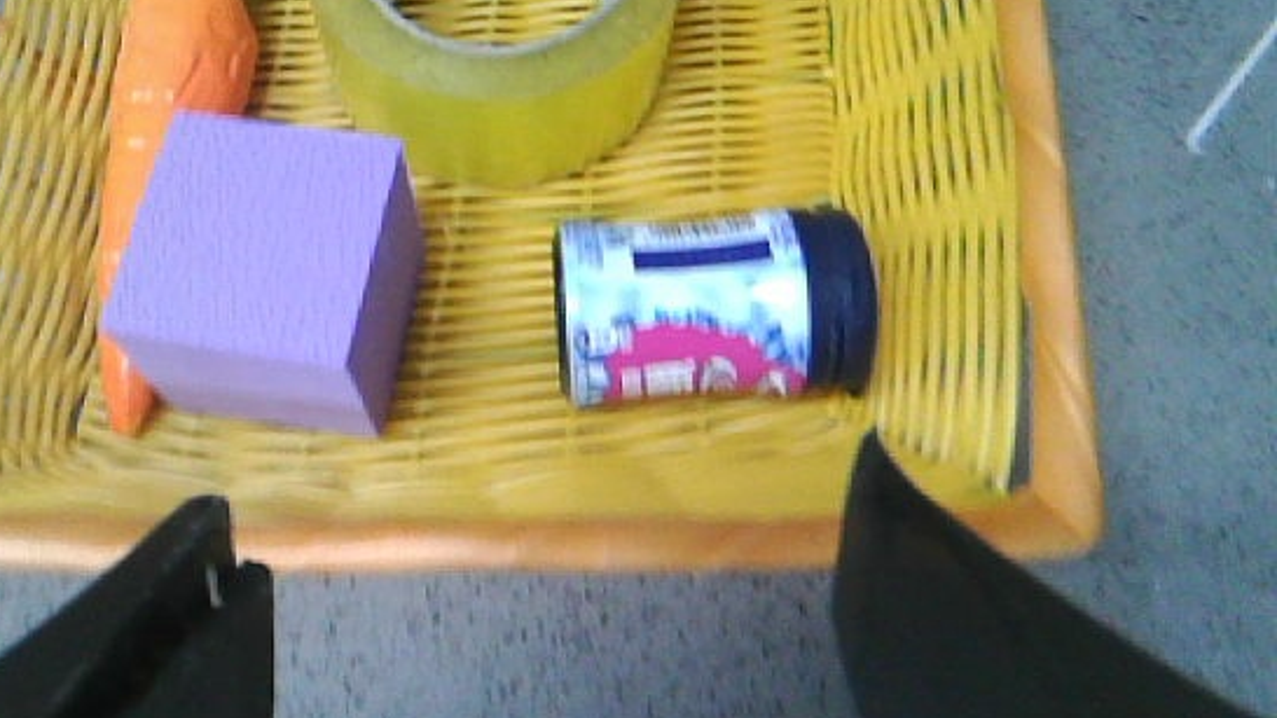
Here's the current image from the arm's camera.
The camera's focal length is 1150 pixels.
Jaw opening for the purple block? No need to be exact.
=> 75mm.
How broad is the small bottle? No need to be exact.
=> 43mm.
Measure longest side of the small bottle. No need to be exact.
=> 78mm.
